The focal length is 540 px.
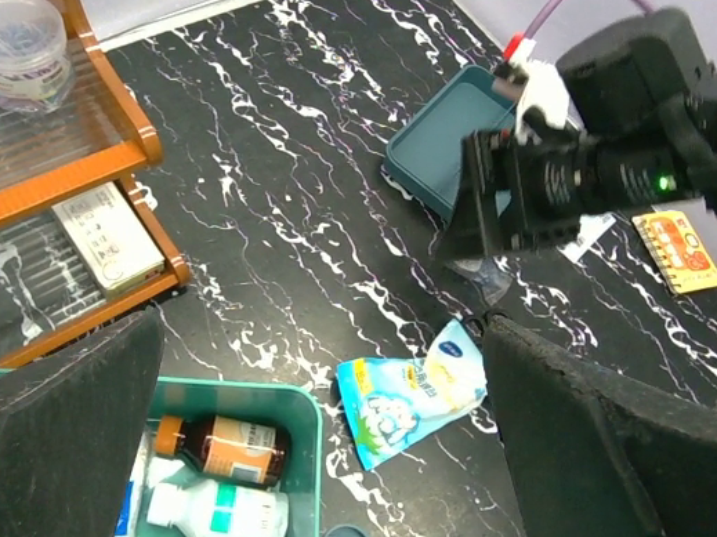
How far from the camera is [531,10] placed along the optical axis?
0.76 m

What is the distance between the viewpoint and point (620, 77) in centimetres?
32.5

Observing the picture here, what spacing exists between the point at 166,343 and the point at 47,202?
17.7 cm

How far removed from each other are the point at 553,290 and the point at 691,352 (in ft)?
0.58

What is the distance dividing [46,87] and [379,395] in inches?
13.79

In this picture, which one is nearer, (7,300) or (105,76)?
(105,76)

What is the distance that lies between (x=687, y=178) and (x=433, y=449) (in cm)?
30.1

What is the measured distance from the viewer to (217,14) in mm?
642

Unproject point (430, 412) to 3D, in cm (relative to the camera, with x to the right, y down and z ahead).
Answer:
(6.3, 12.7, 48.6)

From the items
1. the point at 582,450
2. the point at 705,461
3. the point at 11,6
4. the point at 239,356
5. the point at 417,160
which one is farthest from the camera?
the point at 417,160

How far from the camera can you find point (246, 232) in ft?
1.75

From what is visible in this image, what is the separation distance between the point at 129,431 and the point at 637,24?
339 mm

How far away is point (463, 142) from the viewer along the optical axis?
16.99 inches

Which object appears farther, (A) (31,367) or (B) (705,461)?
(A) (31,367)

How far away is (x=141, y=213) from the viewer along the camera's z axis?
465mm

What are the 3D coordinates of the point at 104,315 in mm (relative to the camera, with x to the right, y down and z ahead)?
(-209, 39, 434)

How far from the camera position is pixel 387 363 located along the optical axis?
1.634 ft

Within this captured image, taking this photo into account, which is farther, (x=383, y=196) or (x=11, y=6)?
(x=383, y=196)

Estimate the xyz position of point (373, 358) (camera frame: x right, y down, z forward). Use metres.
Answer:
(0.014, 0.085, 0.517)

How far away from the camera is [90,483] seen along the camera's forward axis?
10.5 cm

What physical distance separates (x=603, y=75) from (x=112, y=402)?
12.79 inches

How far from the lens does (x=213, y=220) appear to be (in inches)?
20.79

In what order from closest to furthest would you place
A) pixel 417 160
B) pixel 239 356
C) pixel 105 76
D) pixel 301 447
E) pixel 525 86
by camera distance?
pixel 105 76 < pixel 301 447 < pixel 525 86 < pixel 239 356 < pixel 417 160
